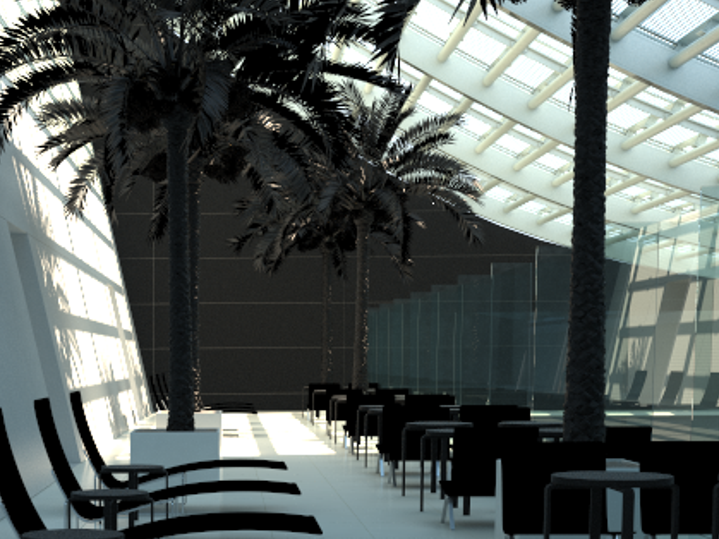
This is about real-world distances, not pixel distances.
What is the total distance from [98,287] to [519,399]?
14.3 m

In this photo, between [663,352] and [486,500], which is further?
[486,500]

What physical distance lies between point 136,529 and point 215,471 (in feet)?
23.9

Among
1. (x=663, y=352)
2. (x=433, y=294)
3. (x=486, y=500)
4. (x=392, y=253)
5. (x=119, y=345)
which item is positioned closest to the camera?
(x=663, y=352)

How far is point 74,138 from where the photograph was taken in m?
21.9

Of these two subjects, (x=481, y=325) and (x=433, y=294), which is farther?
(x=433, y=294)

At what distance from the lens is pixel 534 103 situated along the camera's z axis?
2939 cm

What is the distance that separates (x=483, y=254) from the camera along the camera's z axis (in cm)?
4246

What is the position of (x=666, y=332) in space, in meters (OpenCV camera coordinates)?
(2.68, 0.59, 13.77)

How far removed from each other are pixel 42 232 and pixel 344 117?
6.41m

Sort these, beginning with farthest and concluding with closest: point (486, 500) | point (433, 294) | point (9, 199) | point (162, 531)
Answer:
point (433, 294) → point (9, 199) → point (486, 500) → point (162, 531)

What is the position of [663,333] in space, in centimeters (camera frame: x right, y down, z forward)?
(267, 61, 1387)

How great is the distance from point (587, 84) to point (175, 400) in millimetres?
7001

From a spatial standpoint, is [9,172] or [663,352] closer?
[663,352]

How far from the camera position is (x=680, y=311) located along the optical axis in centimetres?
1339

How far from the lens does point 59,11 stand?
17057 millimetres

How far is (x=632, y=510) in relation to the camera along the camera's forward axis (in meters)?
8.49

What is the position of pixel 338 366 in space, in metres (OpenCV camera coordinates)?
(-0.56, 2.68, 41.97)

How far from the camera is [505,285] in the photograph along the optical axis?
64.9ft

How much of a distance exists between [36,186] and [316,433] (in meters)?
8.34

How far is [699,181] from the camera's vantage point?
30.0m

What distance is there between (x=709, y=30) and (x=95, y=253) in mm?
15268

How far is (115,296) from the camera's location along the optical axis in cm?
3671
